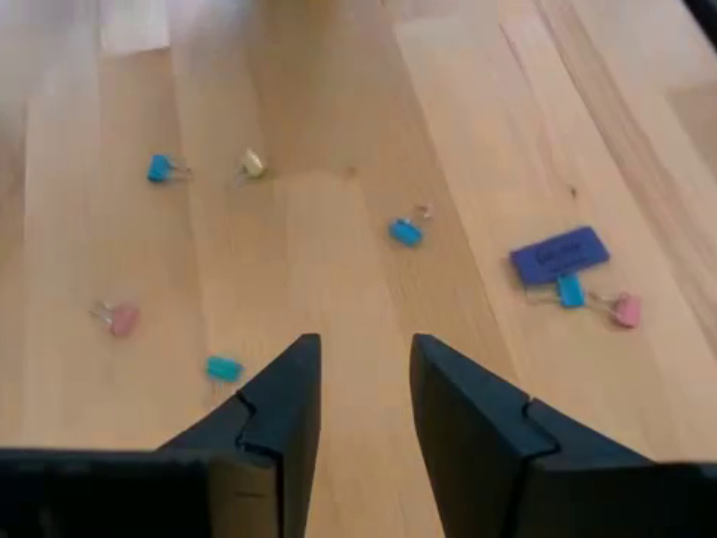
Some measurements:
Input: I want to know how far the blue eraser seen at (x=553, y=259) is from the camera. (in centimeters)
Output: 24.1 cm
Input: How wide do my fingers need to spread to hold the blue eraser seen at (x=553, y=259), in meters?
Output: 0.019 m
